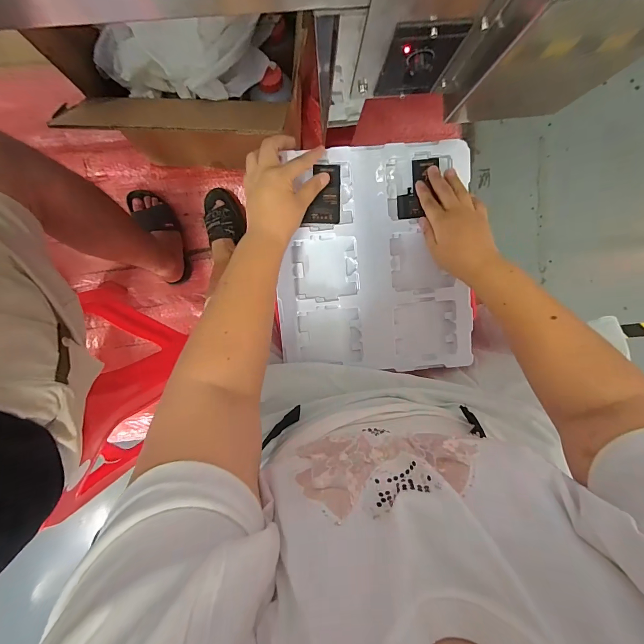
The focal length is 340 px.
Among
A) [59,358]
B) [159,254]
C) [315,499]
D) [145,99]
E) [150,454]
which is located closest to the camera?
[315,499]

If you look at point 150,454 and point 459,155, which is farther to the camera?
point 459,155

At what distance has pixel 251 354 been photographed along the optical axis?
0.301 m

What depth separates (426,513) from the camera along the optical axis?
0.207 metres

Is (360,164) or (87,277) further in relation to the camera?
(87,277)

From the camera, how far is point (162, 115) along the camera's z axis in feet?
1.797

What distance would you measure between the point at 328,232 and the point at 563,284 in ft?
2.988

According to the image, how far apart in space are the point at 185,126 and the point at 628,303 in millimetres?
1279

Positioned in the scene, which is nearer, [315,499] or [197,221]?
[315,499]

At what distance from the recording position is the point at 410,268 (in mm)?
485

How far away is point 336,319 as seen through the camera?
49.4 centimetres

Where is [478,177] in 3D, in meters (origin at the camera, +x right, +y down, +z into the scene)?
(0.445, -0.412, 0.954)

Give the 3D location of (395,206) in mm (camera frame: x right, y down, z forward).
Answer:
(103, -163, 473)

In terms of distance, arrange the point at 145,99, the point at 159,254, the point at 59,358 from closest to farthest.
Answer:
the point at 59,358
the point at 145,99
the point at 159,254

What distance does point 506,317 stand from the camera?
0.364m

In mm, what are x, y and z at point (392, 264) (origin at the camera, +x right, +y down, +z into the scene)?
(101, -82, 480)

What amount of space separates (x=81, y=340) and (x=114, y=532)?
1.338 feet

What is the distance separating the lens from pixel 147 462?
0.767ft

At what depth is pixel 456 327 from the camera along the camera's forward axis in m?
0.495

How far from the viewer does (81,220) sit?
586mm

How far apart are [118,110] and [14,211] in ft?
0.788

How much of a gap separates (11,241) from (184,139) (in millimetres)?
471

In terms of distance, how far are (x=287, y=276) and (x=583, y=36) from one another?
1.056 meters
